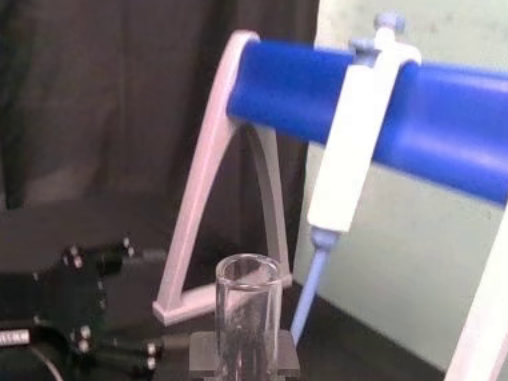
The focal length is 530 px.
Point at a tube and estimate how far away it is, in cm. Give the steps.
Position in the image: (248, 277)
Endpoints: (218, 354), (277, 354)
Size in pixels = 277 - 218 = 59 px
Physical size ~ 1.6 cm
Depth = focal length * physical size / size in pixels = 530 * 1.6 / 59 = 14.4 cm
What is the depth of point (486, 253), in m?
0.714
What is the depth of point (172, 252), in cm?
51.6
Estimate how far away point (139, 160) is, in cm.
84.5
